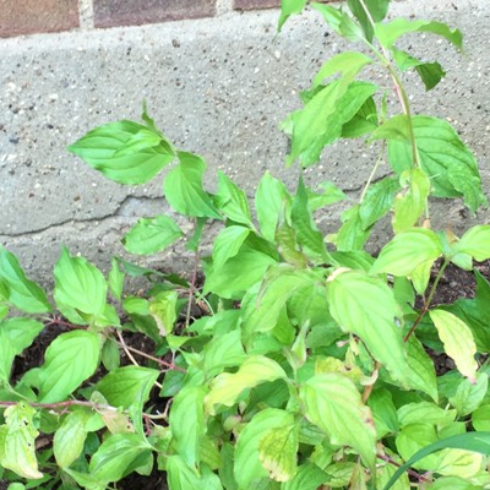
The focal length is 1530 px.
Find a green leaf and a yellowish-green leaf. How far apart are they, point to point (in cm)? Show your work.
Green leaf: at (371, 320), depth ≈ 97.2 cm
Yellowish-green leaf: at (457, 342), depth ≈ 106.2 cm
Difference in the image plane ≈ 6.9 cm
Depth difference = 106.2 - 97.2 = 9.0 cm
Total distance = √(difference in the image plane² + depth difference²) = √(6.9² + 9.0²) = 11.3 cm
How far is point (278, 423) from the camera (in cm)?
105.1
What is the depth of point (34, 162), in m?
1.479
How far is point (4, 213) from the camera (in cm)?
150.3
